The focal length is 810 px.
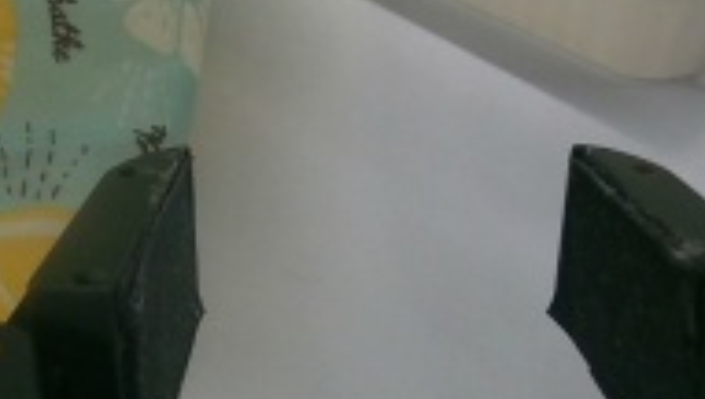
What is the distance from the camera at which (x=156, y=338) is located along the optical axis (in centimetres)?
8.0

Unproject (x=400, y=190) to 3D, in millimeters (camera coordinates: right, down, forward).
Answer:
(12, -2, 206)

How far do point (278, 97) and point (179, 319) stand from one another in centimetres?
14.4

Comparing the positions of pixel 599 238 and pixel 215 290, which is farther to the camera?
pixel 215 290

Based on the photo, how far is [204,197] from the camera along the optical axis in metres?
0.214

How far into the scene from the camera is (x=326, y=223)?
0.668 feet

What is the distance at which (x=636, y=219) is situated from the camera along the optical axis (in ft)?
0.282

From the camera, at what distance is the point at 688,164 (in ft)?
0.653

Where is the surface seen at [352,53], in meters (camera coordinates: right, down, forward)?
(0.000, -0.042, 0.233)

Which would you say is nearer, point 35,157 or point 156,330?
point 156,330

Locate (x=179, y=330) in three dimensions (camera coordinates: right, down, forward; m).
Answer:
(-0.019, 0.015, 0.090)

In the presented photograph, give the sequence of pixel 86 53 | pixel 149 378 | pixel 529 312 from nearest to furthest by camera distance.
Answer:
pixel 149 378 < pixel 86 53 < pixel 529 312

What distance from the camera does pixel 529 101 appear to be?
216 mm

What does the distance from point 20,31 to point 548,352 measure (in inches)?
4.91

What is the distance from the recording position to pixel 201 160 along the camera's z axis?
22.1 cm

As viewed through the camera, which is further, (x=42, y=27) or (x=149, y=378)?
(x=42, y=27)

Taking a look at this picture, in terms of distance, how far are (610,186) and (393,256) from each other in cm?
10.7

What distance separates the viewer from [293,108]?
225 mm

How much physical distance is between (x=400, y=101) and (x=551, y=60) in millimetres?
43

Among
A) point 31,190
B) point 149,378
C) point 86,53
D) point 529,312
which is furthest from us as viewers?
point 529,312

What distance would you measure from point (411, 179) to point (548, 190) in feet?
0.112

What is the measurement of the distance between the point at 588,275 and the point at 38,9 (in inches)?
3.98

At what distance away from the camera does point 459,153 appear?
20.9cm
